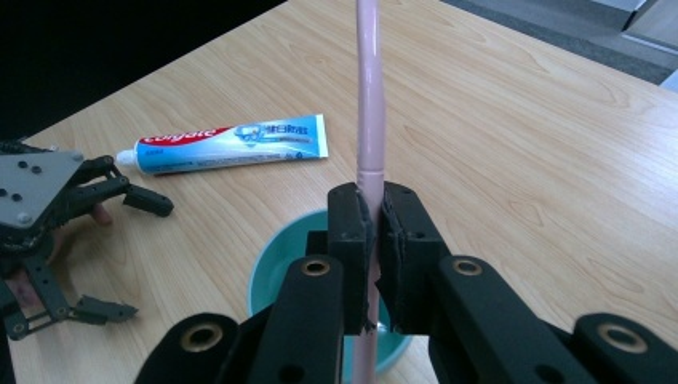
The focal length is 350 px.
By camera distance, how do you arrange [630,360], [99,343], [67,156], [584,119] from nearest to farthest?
[630,360], [67,156], [99,343], [584,119]

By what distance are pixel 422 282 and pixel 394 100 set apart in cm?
33.0

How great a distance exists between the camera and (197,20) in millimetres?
660

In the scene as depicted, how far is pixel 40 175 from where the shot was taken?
0.731ft

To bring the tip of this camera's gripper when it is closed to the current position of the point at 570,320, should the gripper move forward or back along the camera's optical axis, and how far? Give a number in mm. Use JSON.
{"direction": "forward", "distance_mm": 126}

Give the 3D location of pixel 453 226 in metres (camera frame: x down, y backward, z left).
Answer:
(0.029, -0.289, -0.095)

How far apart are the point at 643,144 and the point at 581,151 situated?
5.3cm

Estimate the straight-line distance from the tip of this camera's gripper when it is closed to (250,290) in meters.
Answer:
0.092

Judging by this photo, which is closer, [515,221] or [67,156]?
[67,156]

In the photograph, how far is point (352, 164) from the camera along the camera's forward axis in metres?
0.338

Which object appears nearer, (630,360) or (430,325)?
(630,360)

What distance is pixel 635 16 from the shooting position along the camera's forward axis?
1.359 metres

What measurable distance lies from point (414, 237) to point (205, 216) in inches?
11.25

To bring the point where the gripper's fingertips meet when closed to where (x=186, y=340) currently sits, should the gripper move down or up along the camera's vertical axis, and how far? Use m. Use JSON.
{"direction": "down", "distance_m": 0.017}

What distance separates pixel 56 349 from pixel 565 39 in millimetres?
1802

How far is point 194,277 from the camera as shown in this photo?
29.2cm

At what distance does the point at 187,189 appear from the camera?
0.346 meters

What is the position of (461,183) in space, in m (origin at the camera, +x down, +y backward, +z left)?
(-0.007, -0.311, -0.110)

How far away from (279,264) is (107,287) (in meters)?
0.198

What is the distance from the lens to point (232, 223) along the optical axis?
1.039 feet

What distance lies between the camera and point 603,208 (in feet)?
0.920

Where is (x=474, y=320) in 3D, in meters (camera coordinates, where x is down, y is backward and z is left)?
(0.021, -0.056, -0.022)

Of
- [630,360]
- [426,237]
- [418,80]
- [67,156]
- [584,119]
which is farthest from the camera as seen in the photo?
[418,80]

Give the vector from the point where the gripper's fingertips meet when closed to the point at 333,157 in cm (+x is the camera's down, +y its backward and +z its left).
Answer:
(-4.0, -23.3, 1.4)

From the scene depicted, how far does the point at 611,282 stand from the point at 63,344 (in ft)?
1.379

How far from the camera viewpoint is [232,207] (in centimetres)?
32.7
